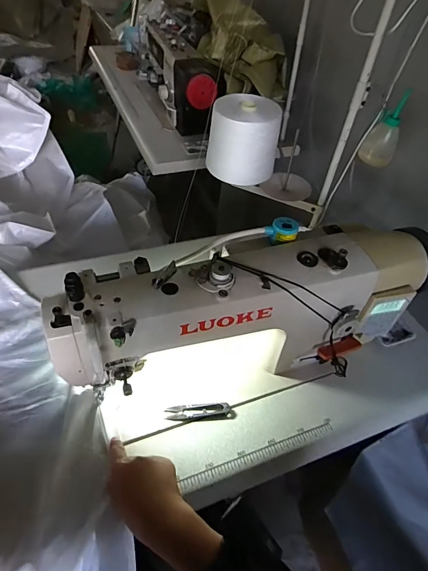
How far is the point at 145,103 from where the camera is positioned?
148.5 centimetres

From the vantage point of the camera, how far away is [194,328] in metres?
0.453

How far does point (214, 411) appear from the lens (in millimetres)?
577

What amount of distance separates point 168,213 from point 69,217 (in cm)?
65.4

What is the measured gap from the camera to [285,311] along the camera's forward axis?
518 millimetres

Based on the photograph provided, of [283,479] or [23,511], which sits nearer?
[23,511]

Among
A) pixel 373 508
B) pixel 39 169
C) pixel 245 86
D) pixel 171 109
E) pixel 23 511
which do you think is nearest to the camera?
pixel 23 511

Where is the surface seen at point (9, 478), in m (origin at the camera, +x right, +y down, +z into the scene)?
(-0.267, 0.253, 0.470)

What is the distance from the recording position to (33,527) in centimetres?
44.2

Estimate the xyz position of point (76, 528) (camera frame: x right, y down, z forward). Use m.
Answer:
(-0.173, 0.306, 0.451)

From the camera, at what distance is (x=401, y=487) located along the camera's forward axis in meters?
0.735

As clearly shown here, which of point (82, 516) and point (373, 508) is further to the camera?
point (373, 508)

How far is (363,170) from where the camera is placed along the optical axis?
3.960 ft

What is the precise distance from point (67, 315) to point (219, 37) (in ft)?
3.691

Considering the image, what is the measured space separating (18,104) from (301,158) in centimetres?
92.7

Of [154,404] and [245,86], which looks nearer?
[154,404]

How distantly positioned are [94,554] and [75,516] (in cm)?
4.9

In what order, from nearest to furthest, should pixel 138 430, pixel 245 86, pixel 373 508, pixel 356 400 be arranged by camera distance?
1. pixel 138 430
2. pixel 356 400
3. pixel 373 508
4. pixel 245 86

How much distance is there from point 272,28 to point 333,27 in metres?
0.236

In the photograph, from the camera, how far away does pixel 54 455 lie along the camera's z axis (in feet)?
1.617

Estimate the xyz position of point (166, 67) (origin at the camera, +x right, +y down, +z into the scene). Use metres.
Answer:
(-0.165, -0.759, 1.249)

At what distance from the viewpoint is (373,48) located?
2.097 feet

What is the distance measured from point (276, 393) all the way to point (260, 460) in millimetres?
113
